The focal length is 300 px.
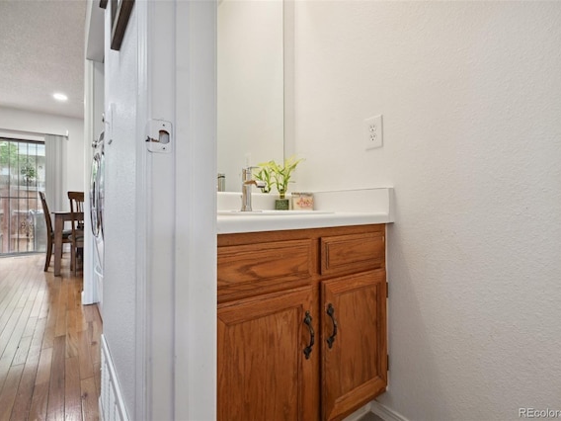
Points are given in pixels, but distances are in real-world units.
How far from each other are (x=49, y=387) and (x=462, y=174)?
1.96 metres

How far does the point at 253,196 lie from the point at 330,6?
999 mm

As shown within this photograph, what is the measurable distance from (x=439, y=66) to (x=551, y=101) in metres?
0.36

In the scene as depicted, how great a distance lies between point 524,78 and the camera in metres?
0.87

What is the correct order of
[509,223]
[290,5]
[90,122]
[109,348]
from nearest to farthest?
1. [509,223]
2. [109,348]
3. [290,5]
4. [90,122]

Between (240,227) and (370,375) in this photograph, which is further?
(370,375)

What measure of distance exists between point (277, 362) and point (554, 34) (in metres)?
1.15

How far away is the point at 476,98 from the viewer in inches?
38.1

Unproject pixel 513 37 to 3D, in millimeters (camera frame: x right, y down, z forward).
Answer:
(667, -499, 889)

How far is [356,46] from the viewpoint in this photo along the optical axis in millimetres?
1331

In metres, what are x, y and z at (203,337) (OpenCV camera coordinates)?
(-0.15, 0.25, 0.58)

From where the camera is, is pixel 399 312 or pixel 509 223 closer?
pixel 509 223

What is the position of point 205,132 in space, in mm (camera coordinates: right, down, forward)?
(-148, -152, 579)

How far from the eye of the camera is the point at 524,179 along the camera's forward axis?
0.87m

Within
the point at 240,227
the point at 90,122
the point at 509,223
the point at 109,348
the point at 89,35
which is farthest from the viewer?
the point at 90,122

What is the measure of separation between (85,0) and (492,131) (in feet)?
9.63

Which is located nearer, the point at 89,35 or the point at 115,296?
the point at 115,296

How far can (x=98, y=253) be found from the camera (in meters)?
2.09

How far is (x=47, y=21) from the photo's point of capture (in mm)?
2493

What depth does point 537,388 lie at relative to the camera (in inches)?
33.7

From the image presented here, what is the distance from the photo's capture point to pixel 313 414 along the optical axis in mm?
936

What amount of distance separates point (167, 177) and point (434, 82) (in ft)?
3.28

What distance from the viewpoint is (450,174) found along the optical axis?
104cm
